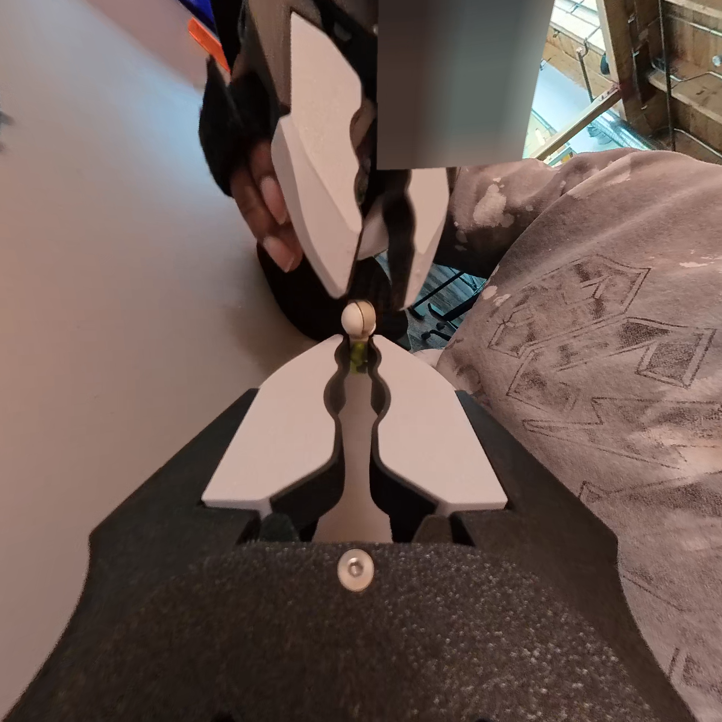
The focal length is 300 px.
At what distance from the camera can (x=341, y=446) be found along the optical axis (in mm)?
76

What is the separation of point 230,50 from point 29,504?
222 mm

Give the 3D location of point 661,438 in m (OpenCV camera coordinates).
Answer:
(0.187, 0.048, 0.189)

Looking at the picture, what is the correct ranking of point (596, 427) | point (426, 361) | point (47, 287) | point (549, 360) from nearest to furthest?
1. point (47, 287)
2. point (596, 427)
3. point (549, 360)
4. point (426, 361)

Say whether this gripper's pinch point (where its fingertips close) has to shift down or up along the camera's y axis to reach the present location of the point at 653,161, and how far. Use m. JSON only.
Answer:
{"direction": "up", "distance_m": 0.166}

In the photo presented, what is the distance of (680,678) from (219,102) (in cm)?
34.4

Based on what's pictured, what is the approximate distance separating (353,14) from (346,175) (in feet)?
0.215

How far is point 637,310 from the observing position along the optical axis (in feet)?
0.725

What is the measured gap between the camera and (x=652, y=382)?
0.657ft

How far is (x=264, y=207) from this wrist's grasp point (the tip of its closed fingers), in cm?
7.4

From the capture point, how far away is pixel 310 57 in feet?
0.329

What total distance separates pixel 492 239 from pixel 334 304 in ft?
0.686

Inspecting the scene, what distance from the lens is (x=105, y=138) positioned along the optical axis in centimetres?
20.5

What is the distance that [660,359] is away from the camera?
0.202 meters

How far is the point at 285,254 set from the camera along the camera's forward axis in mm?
146

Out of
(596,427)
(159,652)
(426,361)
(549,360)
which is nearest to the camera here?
(159,652)

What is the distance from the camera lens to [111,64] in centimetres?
24.4

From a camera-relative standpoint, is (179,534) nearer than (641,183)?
Yes

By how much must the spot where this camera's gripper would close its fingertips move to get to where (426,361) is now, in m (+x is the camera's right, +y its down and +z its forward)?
(0.087, 0.009, 0.249)

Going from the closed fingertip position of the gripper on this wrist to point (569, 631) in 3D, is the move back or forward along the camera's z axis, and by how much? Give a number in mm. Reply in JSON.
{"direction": "back", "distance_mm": 100}

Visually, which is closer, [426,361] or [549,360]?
[549,360]

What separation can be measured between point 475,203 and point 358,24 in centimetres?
26.6

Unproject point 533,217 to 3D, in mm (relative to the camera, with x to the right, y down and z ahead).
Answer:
(182, -151, 320)

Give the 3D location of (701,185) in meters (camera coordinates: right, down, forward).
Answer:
(0.269, -0.138, 0.239)

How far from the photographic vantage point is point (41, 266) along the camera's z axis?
0.144 metres

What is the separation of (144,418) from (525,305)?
0.951ft

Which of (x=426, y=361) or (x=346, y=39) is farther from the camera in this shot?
(x=426, y=361)
